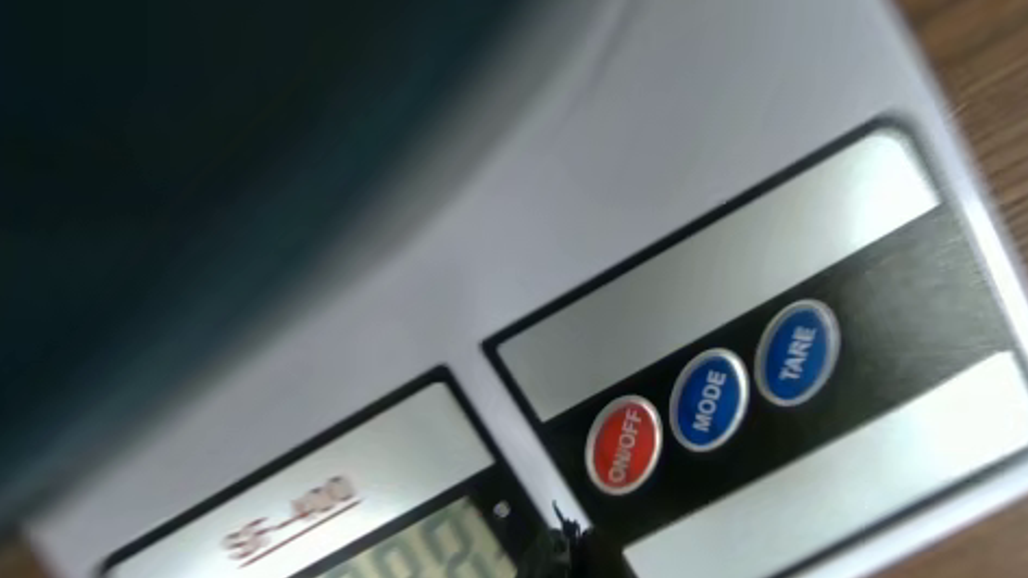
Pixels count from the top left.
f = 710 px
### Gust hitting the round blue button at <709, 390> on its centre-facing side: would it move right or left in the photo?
right

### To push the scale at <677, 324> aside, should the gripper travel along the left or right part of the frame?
right

